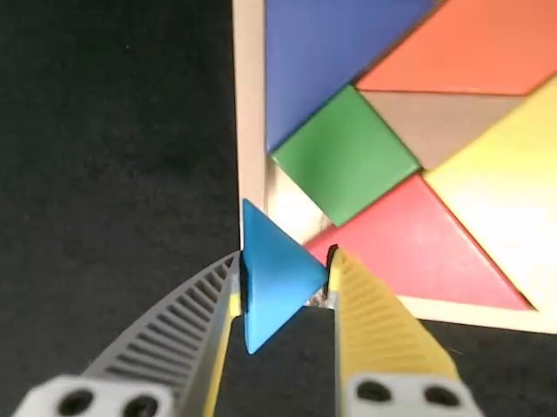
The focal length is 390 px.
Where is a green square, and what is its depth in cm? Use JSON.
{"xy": [347, 155], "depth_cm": 13.6}
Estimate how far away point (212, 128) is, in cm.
14.7
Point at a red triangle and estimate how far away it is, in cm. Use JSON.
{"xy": [408, 242], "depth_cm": 14.5}
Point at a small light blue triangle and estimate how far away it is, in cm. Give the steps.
Position in the image: (271, 276)
Edges: (242, 276), (326, 272)
Size in the image = √((326 − 242)² + (276 − 272)²) = 84 px
Real size ≈ 2.5 cm
Depth = focal length × real size ÷ size in the image = 390 × 2.5 ÷ 84 = 11.6 cm
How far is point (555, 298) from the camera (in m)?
0.142
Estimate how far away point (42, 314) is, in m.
0.207
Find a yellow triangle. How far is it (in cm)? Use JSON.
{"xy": [505, 200], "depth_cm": 13.3}
